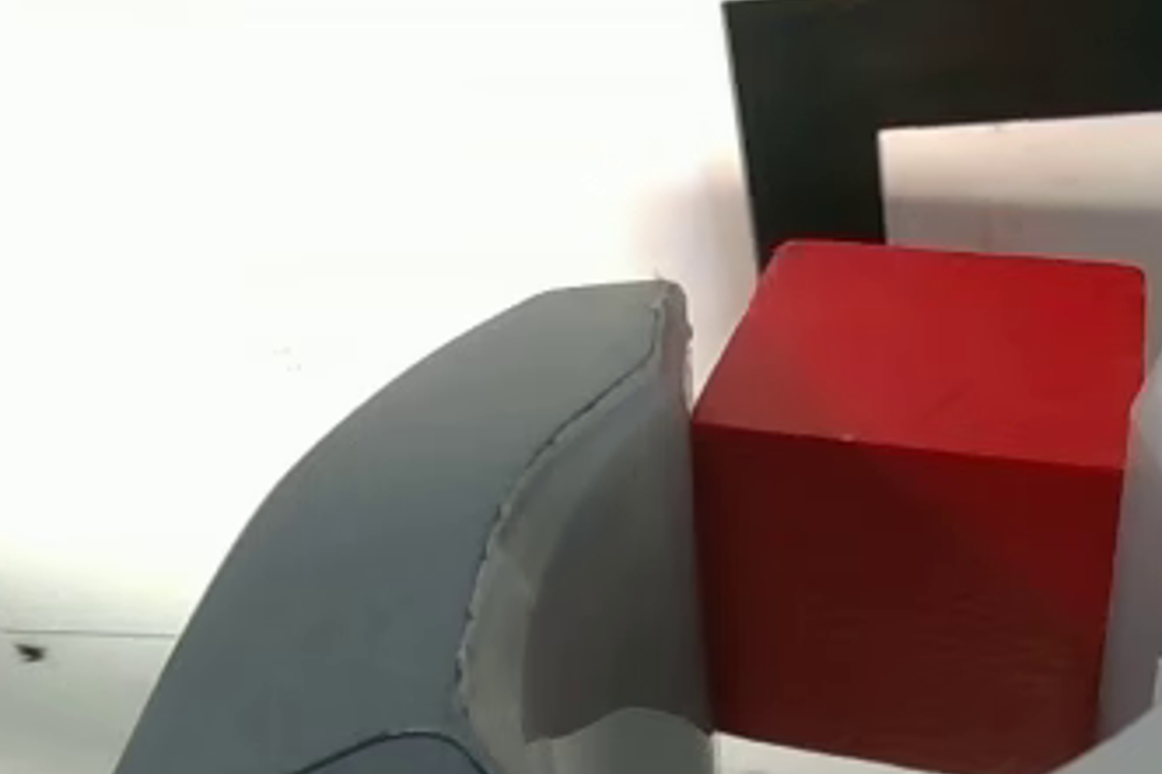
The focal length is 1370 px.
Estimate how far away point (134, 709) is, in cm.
27.2
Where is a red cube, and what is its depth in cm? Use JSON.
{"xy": [869, 597], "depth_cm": 12.3}
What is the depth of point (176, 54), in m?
0.19
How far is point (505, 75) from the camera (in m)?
0.18
